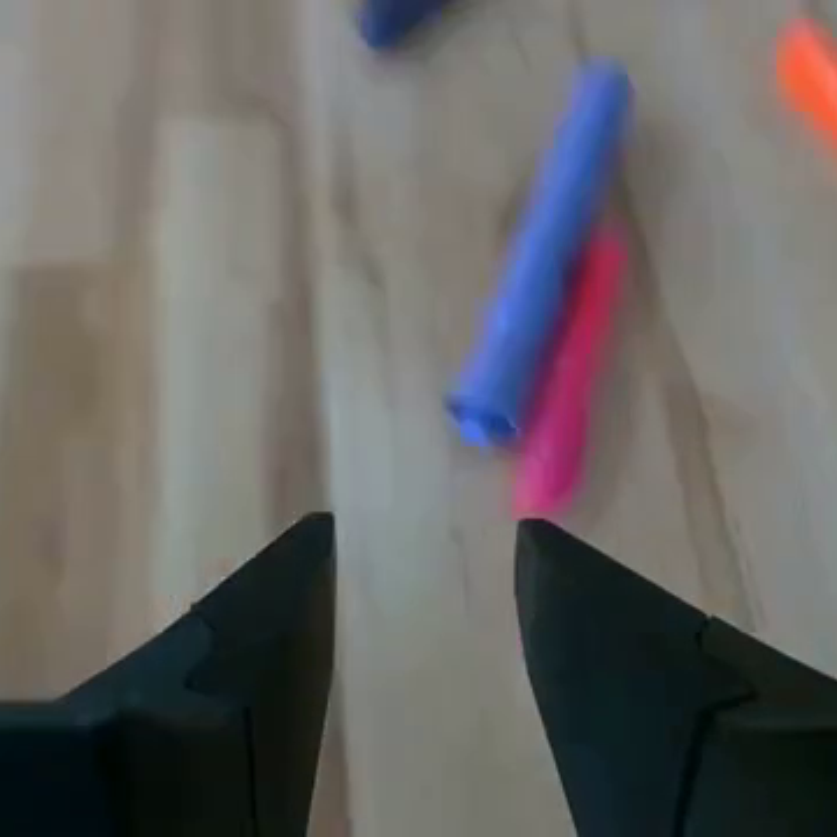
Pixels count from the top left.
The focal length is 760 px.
<question>What's the depth to the blue-ended marker at pixel (489, 403)? Tell me briefly.</question>
<answer>Depth: 18.3 cm.</answer>
<question>Sighting down the gripper, is the pink marker at pixel (549, 468) within 2 cm of that line? (yes/no)</question>
<answer>No.</answer>
<question>How much reach is still needed along the approach axis to get level with the pink marker at pixel (549, 468)? Tell me briefly.</question>
<answer>Approx. 7.3 cm.</answer>
